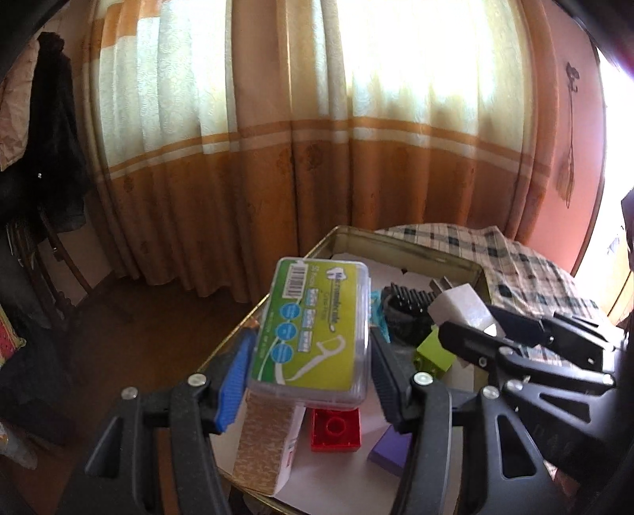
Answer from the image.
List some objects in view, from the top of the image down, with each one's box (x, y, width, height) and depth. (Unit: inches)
- metal tray: [199, 226, 292, 289], 11.8 in
- black hair brush: [381, 283, 55, 64], 7.5 in
- red toy block: [311, 409, 50, 43], 5.2 in
- purple block: [368, 425, 43, 52], 4.4 in

